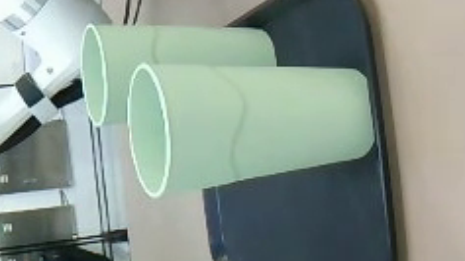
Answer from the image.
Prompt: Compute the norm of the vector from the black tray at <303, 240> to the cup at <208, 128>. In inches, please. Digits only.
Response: 8.5

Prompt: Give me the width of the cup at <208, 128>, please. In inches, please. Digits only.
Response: 2.8

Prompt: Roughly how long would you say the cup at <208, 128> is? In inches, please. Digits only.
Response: 6.7

